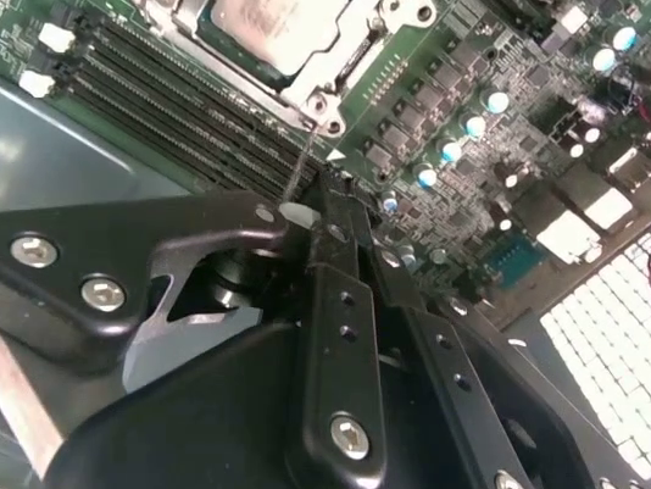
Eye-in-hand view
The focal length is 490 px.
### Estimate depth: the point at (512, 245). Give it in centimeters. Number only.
23.4

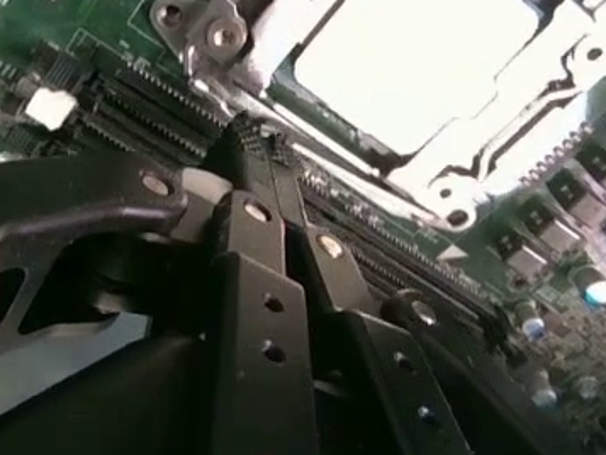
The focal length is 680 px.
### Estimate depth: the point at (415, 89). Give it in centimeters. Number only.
15.9

